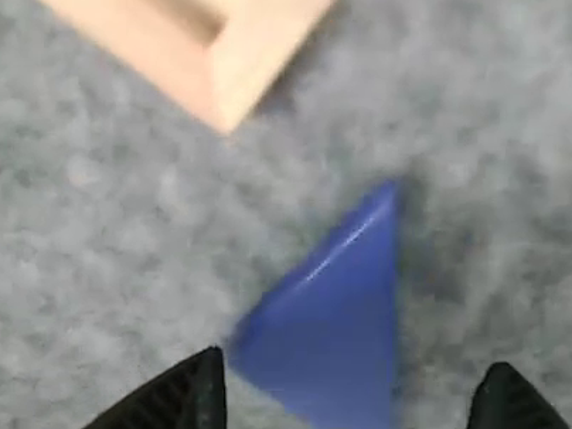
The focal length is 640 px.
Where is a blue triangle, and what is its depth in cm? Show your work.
Location: (340, 334)
Edges: (235, 327), (397, 328)
Size in pixels = sqrt((397 - 235)^2 + (328 - 327)^2) = 162 px
Actual size ≈ 3.3 cm
Depth = focal length * actual size / size in pixels = 640 * 3.3 / 162 = 13.0 cm
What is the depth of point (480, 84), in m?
0.10
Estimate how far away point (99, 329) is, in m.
0.14
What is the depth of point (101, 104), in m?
0.11
